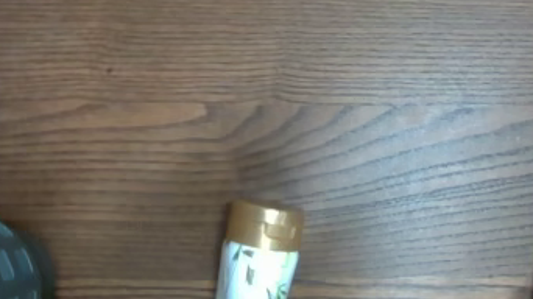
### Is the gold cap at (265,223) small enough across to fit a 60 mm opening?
Yes

